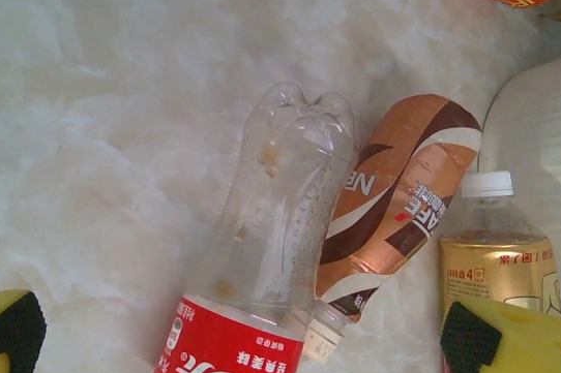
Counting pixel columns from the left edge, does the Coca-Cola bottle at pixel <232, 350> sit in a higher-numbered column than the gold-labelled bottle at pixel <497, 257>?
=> no
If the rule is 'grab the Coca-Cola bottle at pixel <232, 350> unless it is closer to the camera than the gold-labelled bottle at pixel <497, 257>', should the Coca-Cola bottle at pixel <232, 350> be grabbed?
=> no
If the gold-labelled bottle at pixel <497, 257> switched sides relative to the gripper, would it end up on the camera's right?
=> no
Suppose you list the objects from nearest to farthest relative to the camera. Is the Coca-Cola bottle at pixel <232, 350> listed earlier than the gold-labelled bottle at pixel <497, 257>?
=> yes
